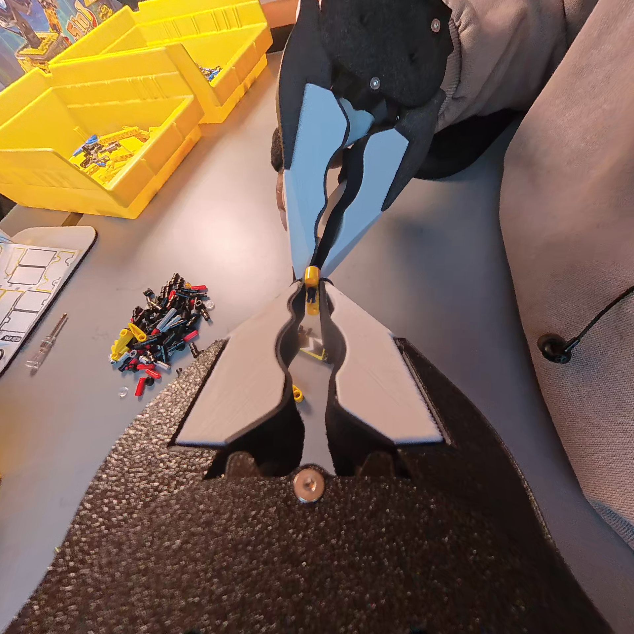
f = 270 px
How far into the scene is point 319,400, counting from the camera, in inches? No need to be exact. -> 8 inches
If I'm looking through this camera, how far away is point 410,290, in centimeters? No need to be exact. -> 23 centimeters
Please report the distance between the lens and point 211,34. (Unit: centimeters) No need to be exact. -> 49 centimeters
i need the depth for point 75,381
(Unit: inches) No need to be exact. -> 10 inches
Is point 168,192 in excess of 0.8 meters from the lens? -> no
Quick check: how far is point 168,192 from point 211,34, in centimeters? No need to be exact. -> 36 centimeters
